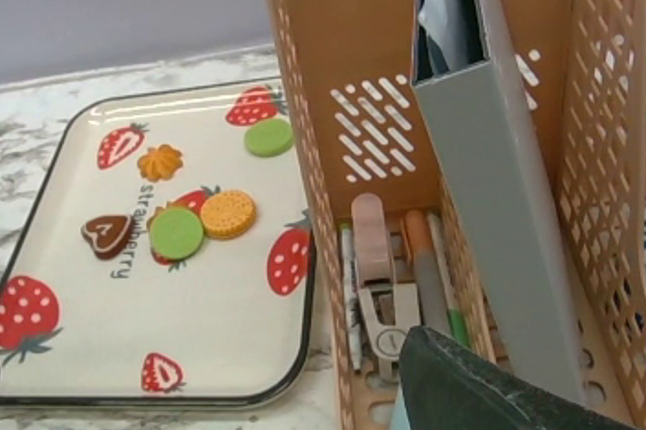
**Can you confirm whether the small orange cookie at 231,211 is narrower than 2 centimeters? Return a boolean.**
False

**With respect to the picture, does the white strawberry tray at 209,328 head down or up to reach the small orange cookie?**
up

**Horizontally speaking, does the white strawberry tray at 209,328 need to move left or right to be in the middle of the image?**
right

